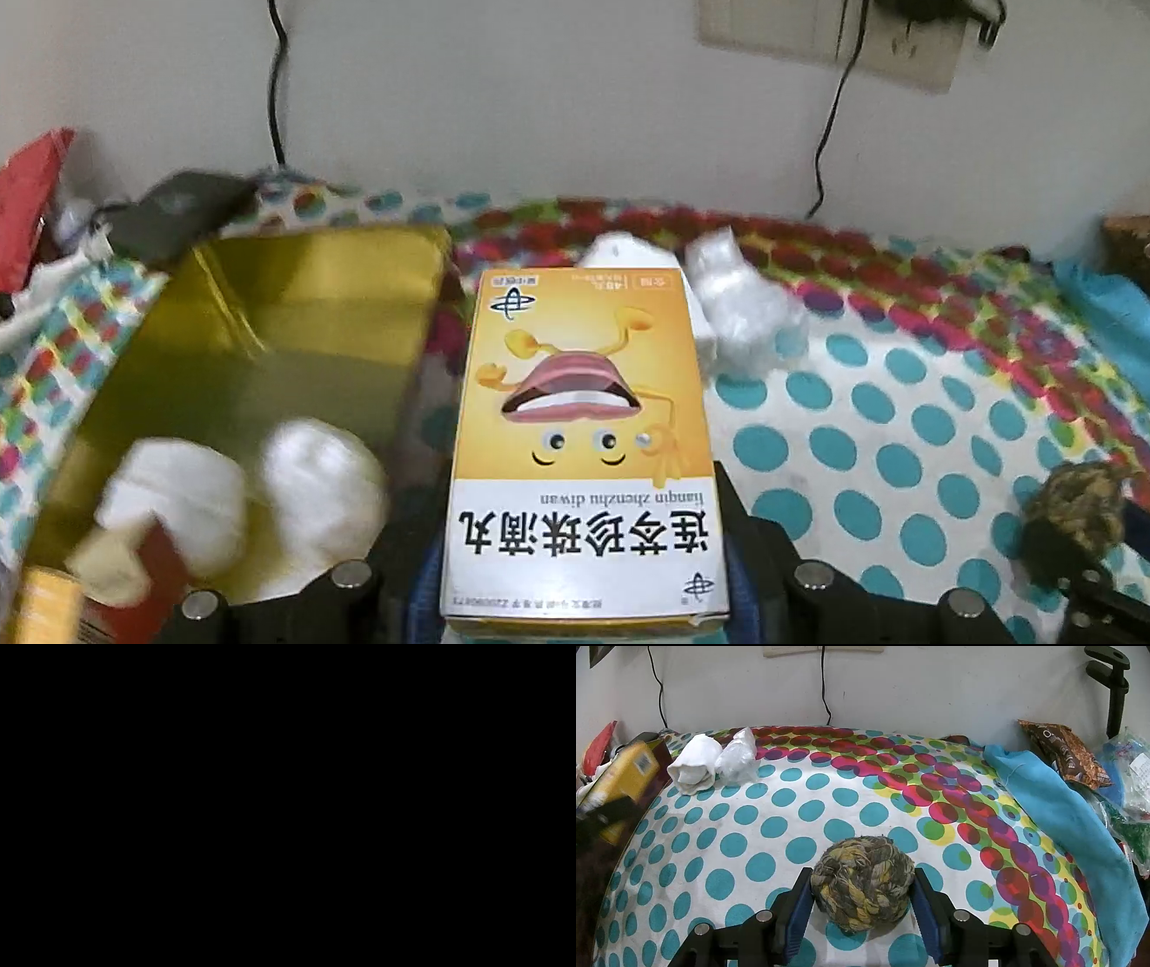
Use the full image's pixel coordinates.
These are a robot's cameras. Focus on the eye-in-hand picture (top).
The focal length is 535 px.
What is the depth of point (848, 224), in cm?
34.8
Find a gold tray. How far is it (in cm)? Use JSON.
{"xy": [260, 330], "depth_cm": 25.8}
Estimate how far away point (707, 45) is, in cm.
28.0
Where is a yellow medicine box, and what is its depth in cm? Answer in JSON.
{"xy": [583, 450], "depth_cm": 10.1}
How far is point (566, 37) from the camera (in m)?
0.289
